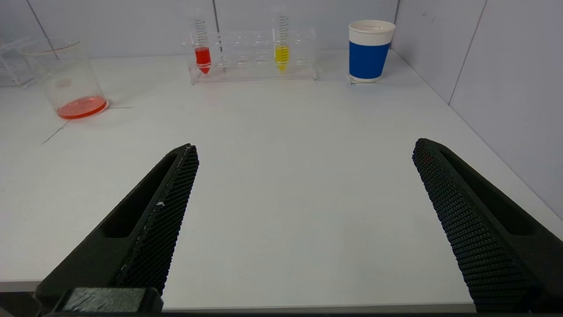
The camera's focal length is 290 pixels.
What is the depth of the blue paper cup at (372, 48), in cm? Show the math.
Actual size ≈ 11.0 cm
Edges: (372, 20), (372, 82)
Size in pixels = 82 − 20 = 62 px
Depth = focal length × actual size / size in pixels = 290 × 11.0 / 62 = 51.5 cm
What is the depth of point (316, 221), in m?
0.27
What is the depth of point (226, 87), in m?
0.52
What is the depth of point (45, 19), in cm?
63.4
